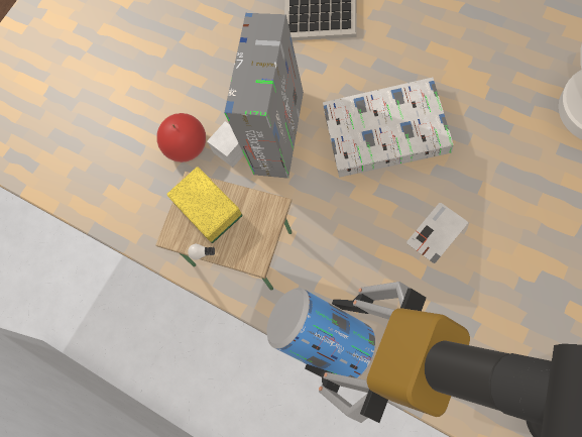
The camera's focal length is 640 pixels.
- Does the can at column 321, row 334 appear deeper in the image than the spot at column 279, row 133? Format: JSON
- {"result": false}
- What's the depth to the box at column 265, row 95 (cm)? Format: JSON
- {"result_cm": 87.0}
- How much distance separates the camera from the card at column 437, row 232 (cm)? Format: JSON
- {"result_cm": 100.4}
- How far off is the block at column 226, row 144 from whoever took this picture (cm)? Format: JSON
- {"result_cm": 105.1}
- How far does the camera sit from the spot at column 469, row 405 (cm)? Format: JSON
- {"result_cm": 91.9}
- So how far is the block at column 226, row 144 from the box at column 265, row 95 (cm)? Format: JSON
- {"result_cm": 20.0}
